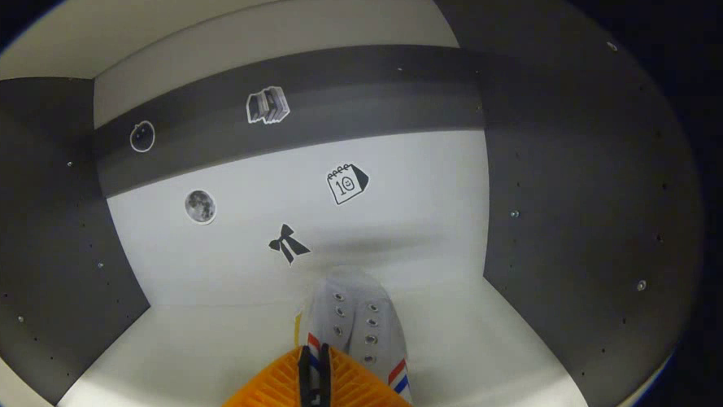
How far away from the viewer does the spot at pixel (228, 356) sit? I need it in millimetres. Maybe 184mm.
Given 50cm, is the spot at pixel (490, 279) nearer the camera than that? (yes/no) Yes.
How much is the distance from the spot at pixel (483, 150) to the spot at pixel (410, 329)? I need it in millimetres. Just about 230mm.
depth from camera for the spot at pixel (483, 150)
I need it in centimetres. I'd estimate 26.8cm.
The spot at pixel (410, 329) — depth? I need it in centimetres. It's roughly 22.2cm from the lens.
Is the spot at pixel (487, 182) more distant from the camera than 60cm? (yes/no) No.
